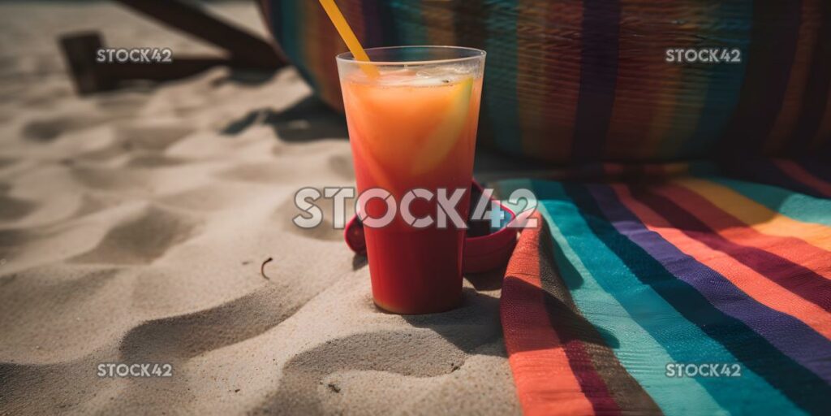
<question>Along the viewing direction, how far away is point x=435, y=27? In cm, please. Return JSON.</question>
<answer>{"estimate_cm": 66.6}</answer>
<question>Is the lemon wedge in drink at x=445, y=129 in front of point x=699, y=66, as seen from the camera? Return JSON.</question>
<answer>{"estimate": true}</answer>
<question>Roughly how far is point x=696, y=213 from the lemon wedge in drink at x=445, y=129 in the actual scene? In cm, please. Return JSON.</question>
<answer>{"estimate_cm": 26.8}</answer>
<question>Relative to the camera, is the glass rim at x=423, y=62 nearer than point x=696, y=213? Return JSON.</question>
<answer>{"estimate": true}</answer>
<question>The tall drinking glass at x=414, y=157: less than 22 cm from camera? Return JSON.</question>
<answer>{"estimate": false}</answer>
